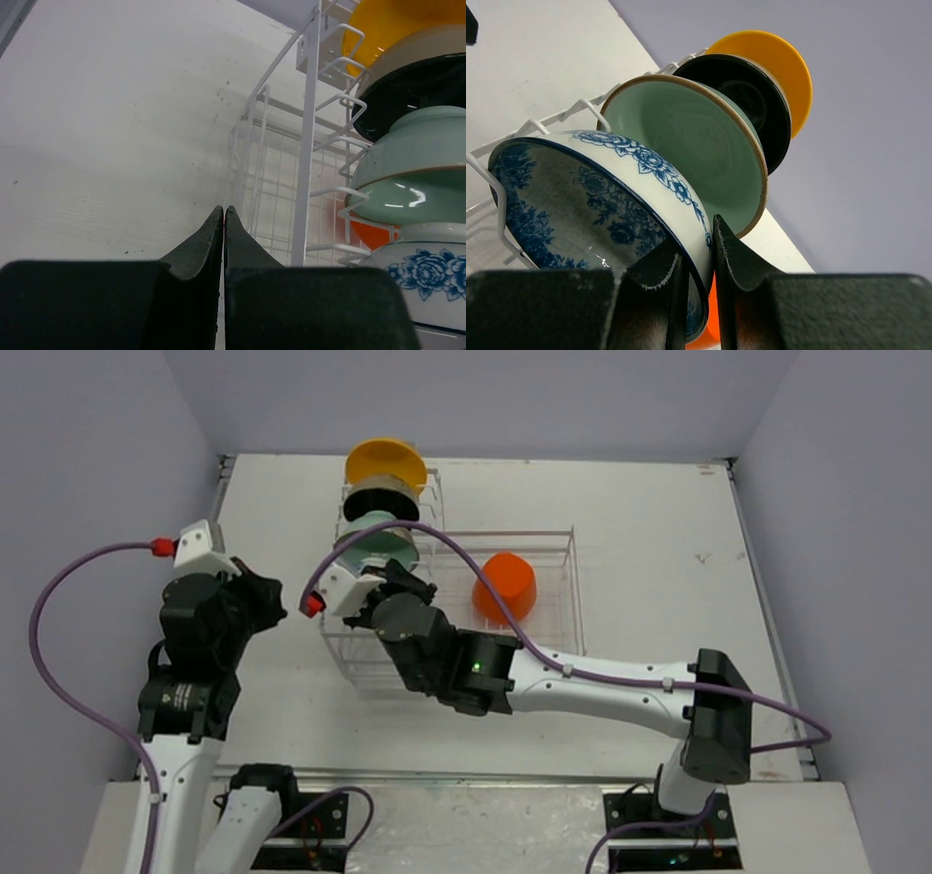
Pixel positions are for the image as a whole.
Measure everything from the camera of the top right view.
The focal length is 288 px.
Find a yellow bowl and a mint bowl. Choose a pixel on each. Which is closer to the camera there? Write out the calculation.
Yellow bowl: pixel (790, 65), depth ≈ 27.8 cm
Mint bowl: pixel (685, 146), depth ≈ 19.6 cm
Depths: 19.6 < 27.8
Closer: mint bowl
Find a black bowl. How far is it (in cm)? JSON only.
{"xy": [757, 95], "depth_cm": 23.0}
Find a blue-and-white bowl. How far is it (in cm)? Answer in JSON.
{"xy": [590, 197], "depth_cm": 17.4}
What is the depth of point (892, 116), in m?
0.540
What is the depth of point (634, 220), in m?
0.177
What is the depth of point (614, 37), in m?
0.615
